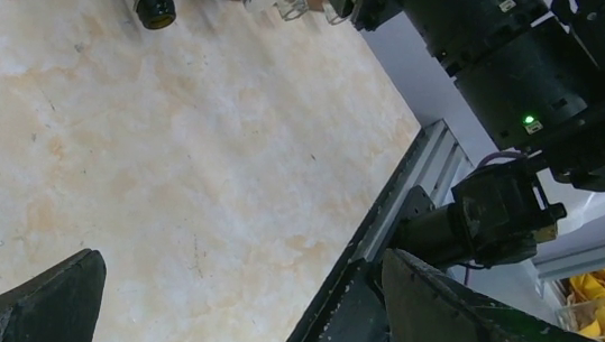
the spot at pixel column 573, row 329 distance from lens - 32.7in
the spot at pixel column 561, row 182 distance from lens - 12.2in
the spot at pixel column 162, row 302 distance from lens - 11.7in
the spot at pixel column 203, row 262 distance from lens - 13.2in
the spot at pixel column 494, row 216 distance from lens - 17.6in
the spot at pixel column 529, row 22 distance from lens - 10.3in
